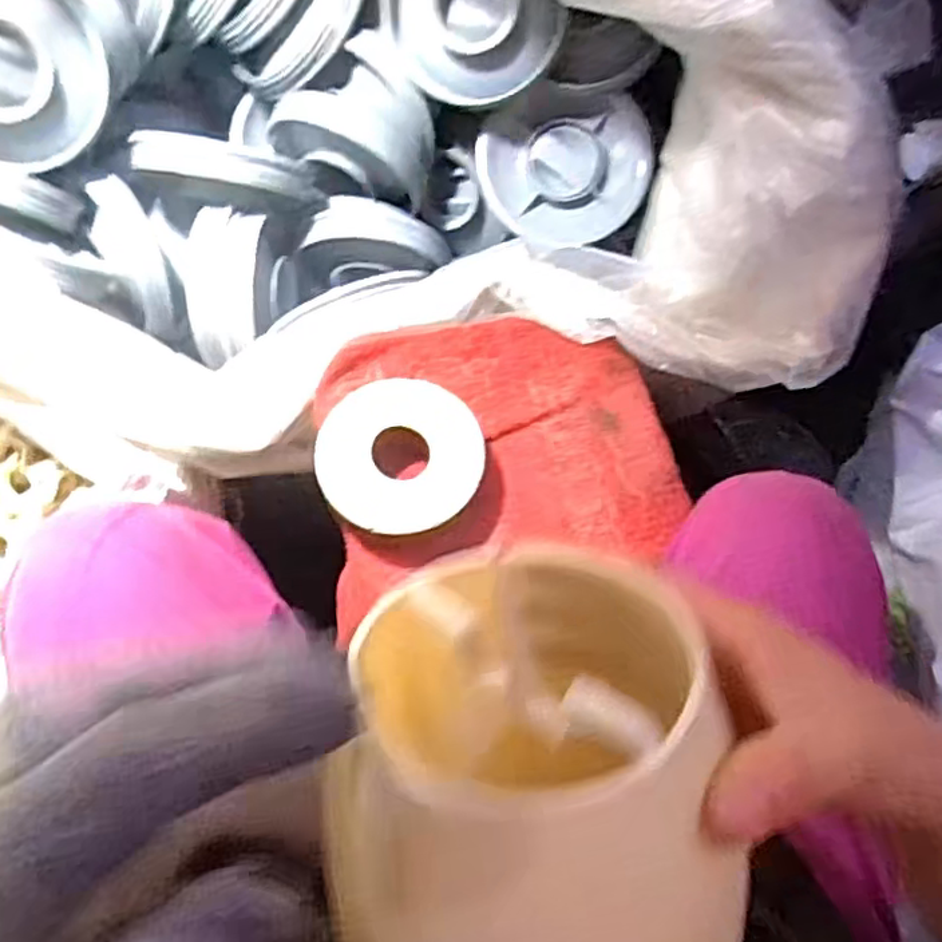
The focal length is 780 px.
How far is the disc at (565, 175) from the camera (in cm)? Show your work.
Edge pixels: (474, 161), (655, 161)
Actual size ≈ 14.8 cm
Apparent size = 655 - 474 = 181 px
Distance from the camera = focal length · actual size / apparent size = 780 · 14.8 / 181 = 63.8 cm
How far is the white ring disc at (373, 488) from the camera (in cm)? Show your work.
Edge pixels: (313, 457), (486, 457)
Actual size ≈ 10.7 cm
Apparent size = 486 - 313 = 173 px
Distance from the camera = focal length · actual size / apparent size = 780 · 10.7 / 173 = 48.2 cm
